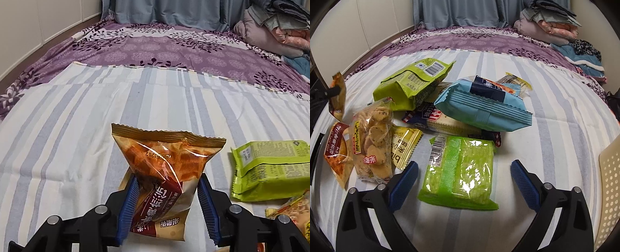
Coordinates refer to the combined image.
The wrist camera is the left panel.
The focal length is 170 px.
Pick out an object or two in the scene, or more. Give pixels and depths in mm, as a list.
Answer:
- purple bedspread (141,48): 733 mm
- striped sheet (60,135): 252 mm
- orange-and-red snack bag (166,164): 103 mm

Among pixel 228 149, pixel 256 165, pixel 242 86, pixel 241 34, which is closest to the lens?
pixel 256 165

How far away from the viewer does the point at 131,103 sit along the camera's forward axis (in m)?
0.321

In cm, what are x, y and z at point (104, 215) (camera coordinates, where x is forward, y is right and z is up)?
(6.9, -2.5, -4.2)

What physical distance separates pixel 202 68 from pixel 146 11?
842 millimetres

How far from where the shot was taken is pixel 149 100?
0.332 metres

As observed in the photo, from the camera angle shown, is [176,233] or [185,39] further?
[185,39]

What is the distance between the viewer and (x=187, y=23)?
1.153m

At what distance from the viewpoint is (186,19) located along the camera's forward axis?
1142 millimetres

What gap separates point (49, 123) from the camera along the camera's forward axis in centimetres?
27.3

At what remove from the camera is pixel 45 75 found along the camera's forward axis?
1.683 ft

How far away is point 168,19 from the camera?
3.774 ft

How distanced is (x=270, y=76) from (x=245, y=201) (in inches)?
31.19

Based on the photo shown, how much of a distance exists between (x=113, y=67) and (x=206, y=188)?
22.28 inches

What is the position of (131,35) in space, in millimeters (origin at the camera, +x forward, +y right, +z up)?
(881, -145, 535)

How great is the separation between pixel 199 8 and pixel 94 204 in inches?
56.24

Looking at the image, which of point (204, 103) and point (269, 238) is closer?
point (269, 238)

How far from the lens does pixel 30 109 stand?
0.305m
